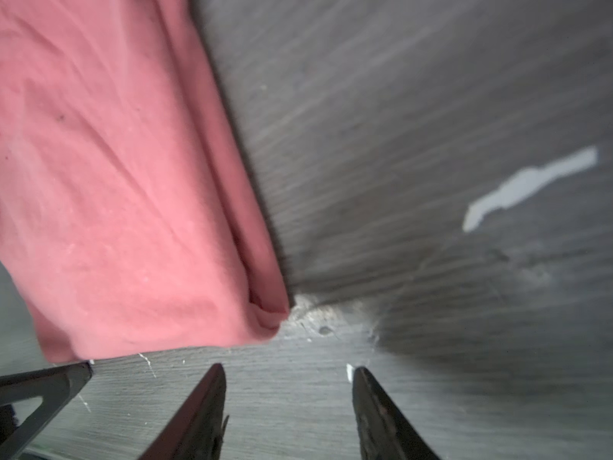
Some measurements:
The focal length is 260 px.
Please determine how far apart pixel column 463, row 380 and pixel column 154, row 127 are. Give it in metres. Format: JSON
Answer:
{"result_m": 0.148}
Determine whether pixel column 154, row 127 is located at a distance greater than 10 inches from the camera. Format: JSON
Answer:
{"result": false}
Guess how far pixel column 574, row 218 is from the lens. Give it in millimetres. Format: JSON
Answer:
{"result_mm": 74}
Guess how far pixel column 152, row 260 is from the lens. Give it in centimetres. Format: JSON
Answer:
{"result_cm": 12.3}
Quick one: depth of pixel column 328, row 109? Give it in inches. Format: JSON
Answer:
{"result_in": 3.6}
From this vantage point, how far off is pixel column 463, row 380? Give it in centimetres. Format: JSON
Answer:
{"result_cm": 9.6}
